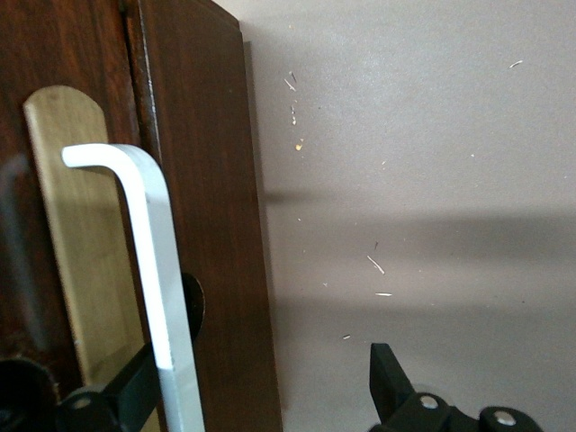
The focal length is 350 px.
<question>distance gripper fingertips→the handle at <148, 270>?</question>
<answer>2.9 in</answer>
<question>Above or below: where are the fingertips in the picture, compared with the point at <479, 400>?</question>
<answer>above</answer>
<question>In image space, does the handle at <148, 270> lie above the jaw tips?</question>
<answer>yes</answer>
